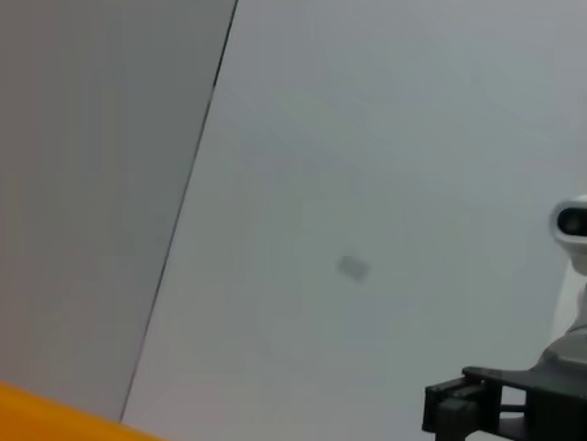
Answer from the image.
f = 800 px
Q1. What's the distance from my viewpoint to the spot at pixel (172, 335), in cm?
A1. 85.9 cm

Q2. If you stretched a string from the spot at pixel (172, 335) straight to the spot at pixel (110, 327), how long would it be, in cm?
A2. 9.3 cm

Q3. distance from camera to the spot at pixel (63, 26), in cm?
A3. 59.4 cm

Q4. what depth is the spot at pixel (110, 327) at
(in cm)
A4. 78.1 cm

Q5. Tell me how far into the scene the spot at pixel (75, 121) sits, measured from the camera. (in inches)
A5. 25.1 in

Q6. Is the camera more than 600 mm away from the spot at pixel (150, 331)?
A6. yep

